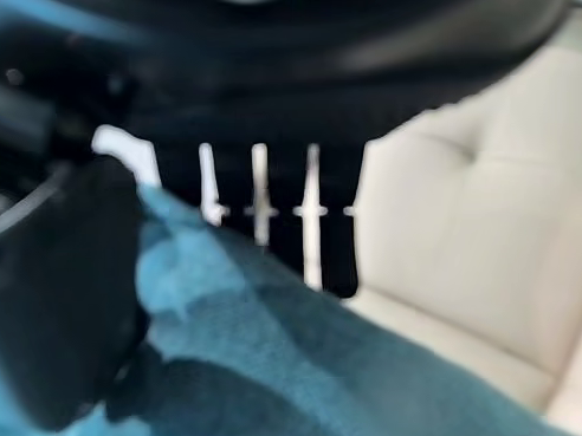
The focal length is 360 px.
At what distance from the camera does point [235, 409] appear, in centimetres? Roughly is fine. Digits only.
10
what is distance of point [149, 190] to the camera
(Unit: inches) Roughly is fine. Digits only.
4
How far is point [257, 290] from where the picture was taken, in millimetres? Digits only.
104
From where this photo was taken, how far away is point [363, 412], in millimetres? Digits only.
99
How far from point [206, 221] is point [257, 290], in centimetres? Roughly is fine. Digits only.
3
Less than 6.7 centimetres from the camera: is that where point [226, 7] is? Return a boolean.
true
